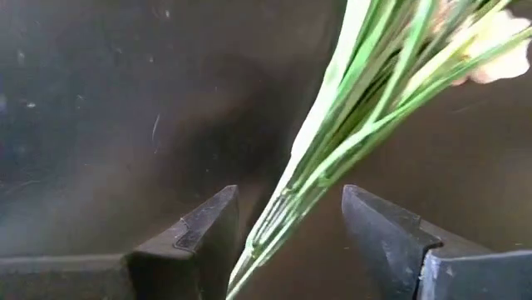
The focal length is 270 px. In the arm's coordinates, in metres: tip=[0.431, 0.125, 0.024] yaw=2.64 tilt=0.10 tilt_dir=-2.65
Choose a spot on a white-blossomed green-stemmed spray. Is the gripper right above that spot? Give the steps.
White-blossomed green-stemmed spray: at (416, 45)
Where the gripper would land: (290, 178)
Error right in the image ≈ 0.054 m
Error up in the image ≈ 0.060 m
Image right, in the arm's axes = (cos(yaw), sin(yaw)) = (cos(2.64), sin(2.64)) = (-0.877, 0.481)
Image up, in the arm's axes = (-sin(yaw), cos(yaw)) = (-0.481, -0.877)
Move = error right × image right + error up × image up = 0.054 × (-0.877, 0.481) + 0.060 × (-0.481, -0.877) = (-0.076, -0.027) m
Target = tip + move = (0.431, 0.125) + (-0.076, -0.027) = (0.355, 0.098) m
Length of the move = √((-0.076)² + (-0.027)²) = 0.081 m
Lined up (within 0.02 m)? 0.081 ≥ 0.02, so no
